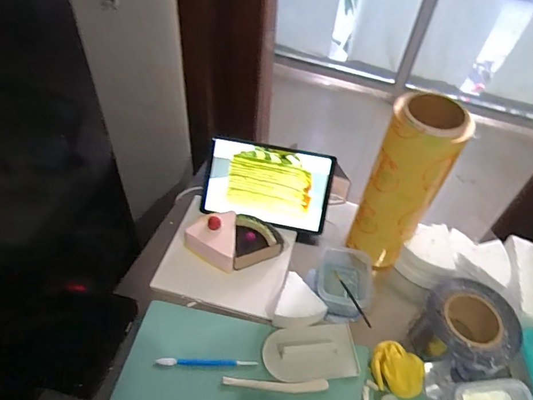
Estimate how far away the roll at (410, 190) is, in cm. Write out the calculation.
Edge pixels: (447, 96), (355, 249)
True size ≈ 28.9 cm
Apparent size = √((447 - 355)² + (249 - 96)²) = 179 px
Focal length ≈ 410 px
Distance from the camera = focal length × true size / apparent size = 410 × 28.9 / 179 = 66.2 cm
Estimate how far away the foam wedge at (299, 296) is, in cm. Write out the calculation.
Edge pixels: (291, 271), (291, 327)
True size ≈ 9.3 cm
Apparent size = 327 - 271 = 56 px
Distance from the camera = focal length × true size / apparent size = 410 × 9.3 / 56 = 68.1 cm
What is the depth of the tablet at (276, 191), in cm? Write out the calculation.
Edge pixels: (206, 173), (330, 195)
True size ≈ 24.0 cm
Apparent size = √((330 - 206)² + (195 - 173)²) = 126 px
Distance from the camera = focal length × true size / apparent size = 410 × 24.0 / 126 = 78.1 cm
